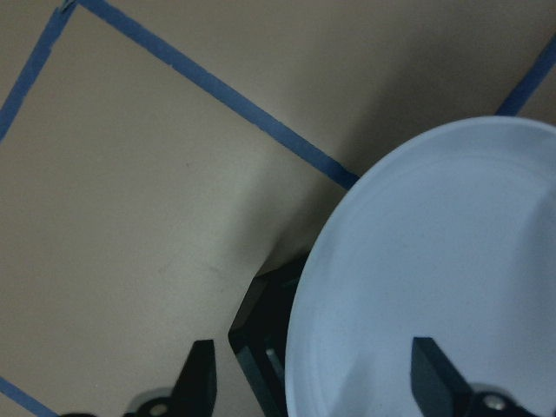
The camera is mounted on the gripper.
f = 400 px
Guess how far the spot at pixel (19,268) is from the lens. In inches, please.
9.7in.

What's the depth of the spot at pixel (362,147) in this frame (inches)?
8.8in.

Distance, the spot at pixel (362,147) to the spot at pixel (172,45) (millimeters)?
119mm.

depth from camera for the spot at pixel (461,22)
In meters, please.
0.212m.

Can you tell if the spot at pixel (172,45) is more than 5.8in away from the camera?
Yes.

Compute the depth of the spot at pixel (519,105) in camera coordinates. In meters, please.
0.215m.

